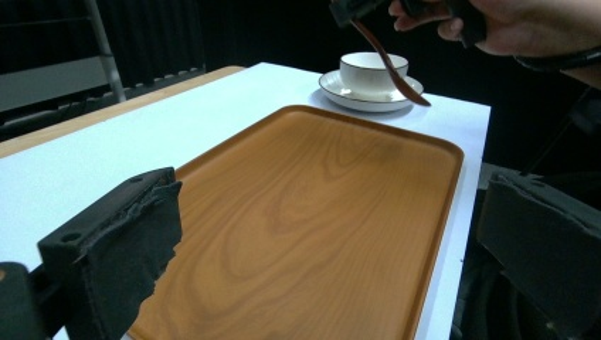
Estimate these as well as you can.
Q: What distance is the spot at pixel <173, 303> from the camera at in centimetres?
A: 21.4 cm.
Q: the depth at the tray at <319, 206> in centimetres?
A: 30.6 cm.
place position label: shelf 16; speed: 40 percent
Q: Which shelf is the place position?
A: The place position is shelf 16.
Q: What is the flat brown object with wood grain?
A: It is a tray.
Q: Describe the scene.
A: A brown wood-grain tray lies on a white tabletop, with a pale cup and saucer with dark rims behind it. At the upper right, a hand is near a dark device and a brown utensil by the cup. Dark gripper jaws show at the left and right edges, and the background is mostly dark.
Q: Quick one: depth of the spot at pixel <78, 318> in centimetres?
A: 6.1 cm.
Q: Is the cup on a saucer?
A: Yes, it is.
